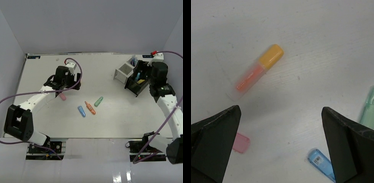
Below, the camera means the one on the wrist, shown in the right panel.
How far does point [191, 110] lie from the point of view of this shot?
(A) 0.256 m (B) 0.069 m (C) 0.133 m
A
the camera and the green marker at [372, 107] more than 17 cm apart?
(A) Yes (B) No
A
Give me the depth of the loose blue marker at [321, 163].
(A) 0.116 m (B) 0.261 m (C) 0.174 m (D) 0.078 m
B
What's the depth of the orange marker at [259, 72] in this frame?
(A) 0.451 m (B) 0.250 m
B
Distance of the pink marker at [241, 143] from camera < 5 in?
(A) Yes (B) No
B
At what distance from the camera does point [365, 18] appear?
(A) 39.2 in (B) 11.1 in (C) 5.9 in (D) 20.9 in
B
